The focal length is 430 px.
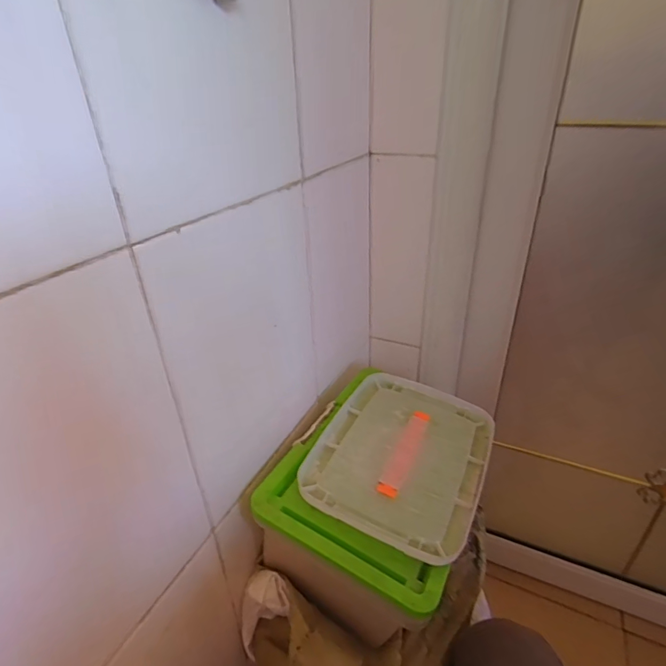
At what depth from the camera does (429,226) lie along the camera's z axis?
0.705m

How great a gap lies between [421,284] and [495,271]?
0.409 ft

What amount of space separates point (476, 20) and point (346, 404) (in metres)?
0.543

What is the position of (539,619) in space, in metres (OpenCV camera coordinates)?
(0.488, 0.677, 1.014)

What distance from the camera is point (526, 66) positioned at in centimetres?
56.9

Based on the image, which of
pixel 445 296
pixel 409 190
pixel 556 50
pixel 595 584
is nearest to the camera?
pixel 556 50

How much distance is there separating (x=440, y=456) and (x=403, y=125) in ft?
1.590

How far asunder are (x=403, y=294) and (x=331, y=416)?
286 millimetres

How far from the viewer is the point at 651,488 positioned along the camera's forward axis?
2.650 ft

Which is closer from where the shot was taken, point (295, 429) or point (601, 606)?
point (295, 429)

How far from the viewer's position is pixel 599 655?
3.209 feet

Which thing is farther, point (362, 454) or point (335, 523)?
point (362, 454)

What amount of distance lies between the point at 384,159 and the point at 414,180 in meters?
0.059

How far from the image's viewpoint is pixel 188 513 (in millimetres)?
437

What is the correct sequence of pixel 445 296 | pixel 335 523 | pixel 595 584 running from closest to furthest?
pixel 335 523
pixel 445 296
pixel 595 584

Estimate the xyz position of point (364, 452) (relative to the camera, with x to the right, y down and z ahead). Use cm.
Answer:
(4.3, 16.0, 57.4)

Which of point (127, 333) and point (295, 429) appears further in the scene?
point (295, 429)

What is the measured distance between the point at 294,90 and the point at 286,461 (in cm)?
43.3

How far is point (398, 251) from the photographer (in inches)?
29.56

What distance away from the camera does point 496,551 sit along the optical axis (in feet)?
3.366

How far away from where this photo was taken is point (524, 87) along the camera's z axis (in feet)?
1.895

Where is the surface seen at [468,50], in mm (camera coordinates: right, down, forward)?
(178, -372, 565)

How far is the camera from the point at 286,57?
1.443 feet
